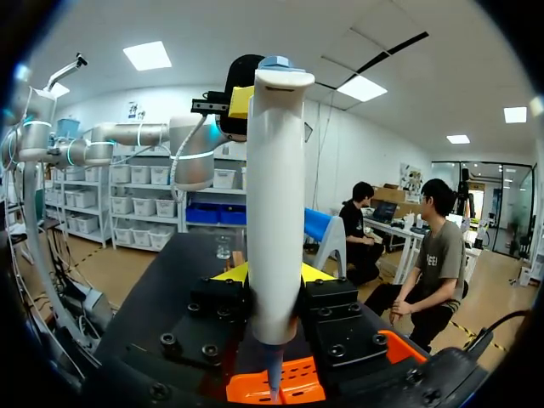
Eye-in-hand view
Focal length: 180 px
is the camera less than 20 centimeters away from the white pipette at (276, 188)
yes
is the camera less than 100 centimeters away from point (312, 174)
no
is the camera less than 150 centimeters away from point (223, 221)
no
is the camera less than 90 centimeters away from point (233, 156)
no
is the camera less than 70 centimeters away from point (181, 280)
yes
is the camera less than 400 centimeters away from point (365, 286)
yes
